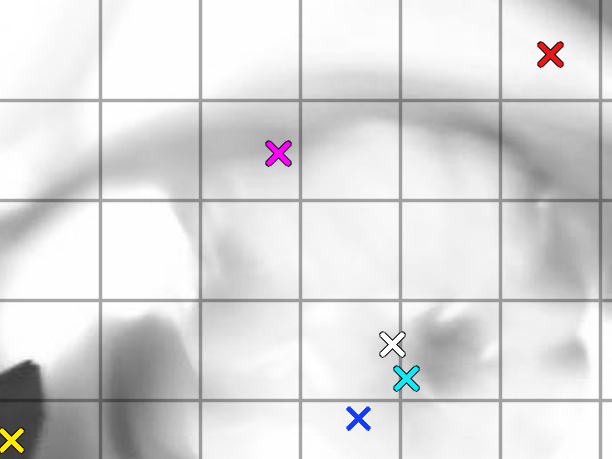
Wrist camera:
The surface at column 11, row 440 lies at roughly 4.6 in from the camera.
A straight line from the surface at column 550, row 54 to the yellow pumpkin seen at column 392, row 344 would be 4.7 in long.
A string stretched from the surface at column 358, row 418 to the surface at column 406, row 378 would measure 0.4 in.
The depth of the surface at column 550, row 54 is 8.7 in.
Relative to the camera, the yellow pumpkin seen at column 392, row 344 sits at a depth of 5.5 in.
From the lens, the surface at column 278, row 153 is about 6.0 in away.
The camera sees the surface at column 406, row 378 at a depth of 5.6 in.
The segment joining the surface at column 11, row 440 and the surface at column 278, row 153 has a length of 2.6 in.
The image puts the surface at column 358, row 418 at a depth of 5.6 in.
